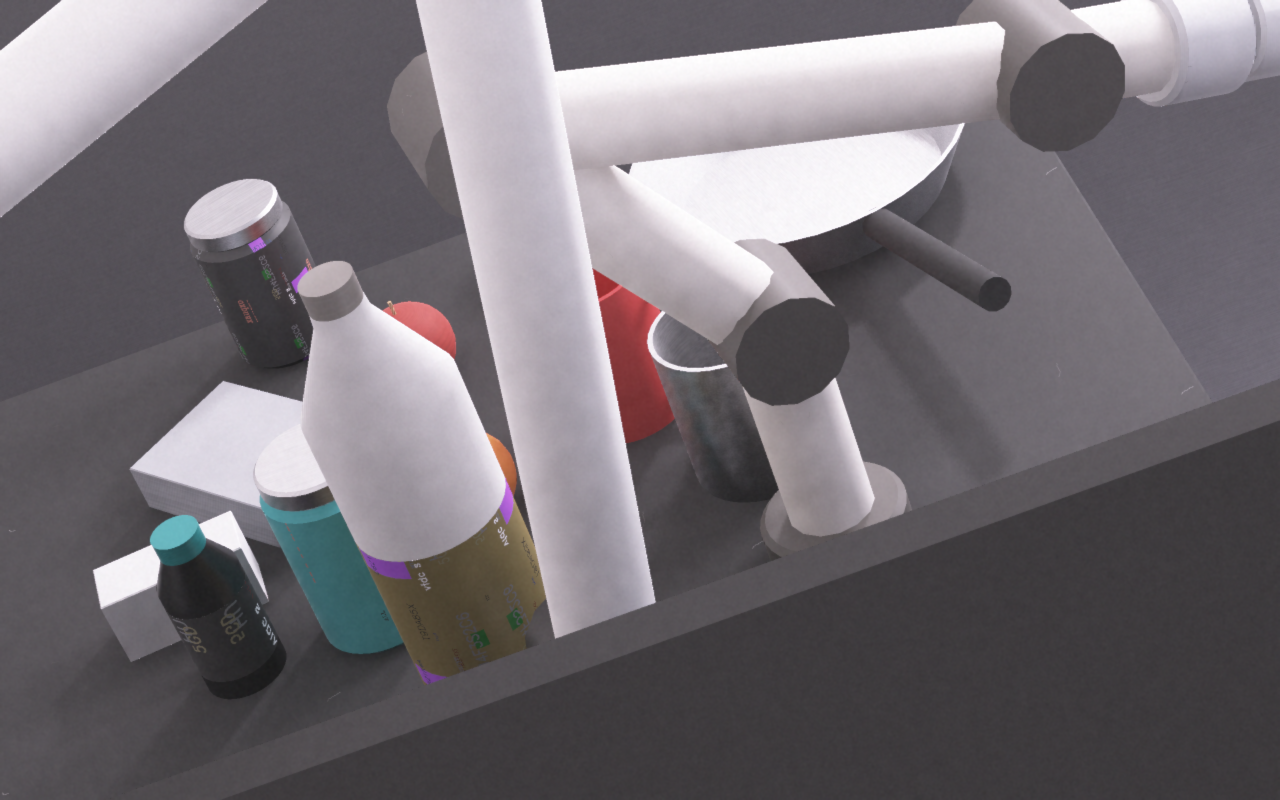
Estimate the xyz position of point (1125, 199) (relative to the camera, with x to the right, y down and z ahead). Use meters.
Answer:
(0.596, -0.246, 3.324)

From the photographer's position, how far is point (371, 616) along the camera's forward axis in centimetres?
160.6

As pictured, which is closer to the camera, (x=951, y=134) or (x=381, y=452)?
(x=381, y=452)

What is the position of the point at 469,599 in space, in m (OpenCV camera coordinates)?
(-0.091, 0.107, 1.451)

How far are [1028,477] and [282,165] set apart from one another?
10.598 ft

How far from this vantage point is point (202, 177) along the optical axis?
13.384 ft

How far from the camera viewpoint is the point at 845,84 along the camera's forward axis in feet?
4.478

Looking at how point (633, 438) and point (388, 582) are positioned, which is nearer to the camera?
point (388, 582)

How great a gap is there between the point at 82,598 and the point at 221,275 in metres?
0.246

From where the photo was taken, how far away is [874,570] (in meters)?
0.884

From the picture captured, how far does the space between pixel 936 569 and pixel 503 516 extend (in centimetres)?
58.7

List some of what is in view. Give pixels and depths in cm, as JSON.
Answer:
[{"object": "jar", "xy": [254, 270], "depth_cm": 185.4}]

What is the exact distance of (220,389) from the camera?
184.6cm

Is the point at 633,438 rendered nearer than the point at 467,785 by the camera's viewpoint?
No

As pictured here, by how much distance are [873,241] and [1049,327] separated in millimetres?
160

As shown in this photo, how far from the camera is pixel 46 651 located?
1.733 metres

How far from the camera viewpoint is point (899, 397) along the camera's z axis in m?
1.673

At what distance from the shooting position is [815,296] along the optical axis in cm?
143.7
